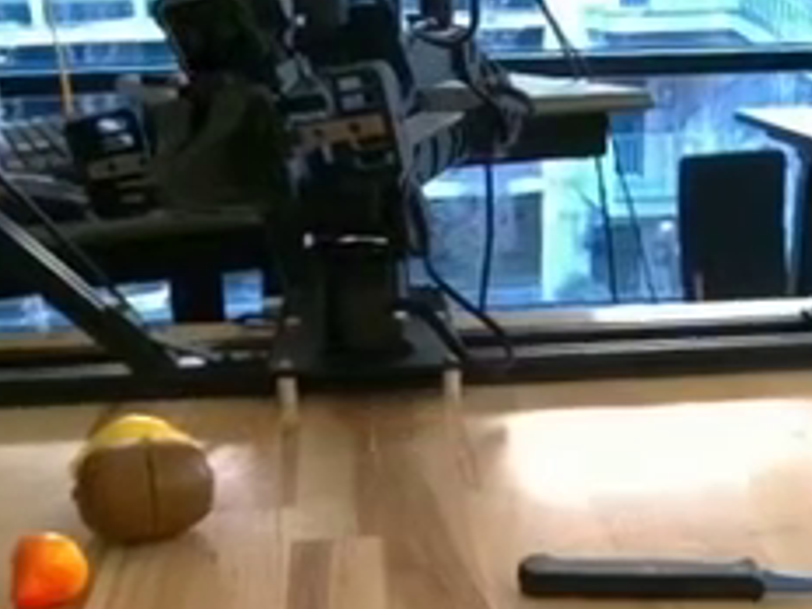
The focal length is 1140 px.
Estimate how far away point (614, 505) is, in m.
0.584
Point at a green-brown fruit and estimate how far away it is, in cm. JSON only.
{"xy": [141, 481], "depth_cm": 54.2}
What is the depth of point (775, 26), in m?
3.585
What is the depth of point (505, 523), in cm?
56.9
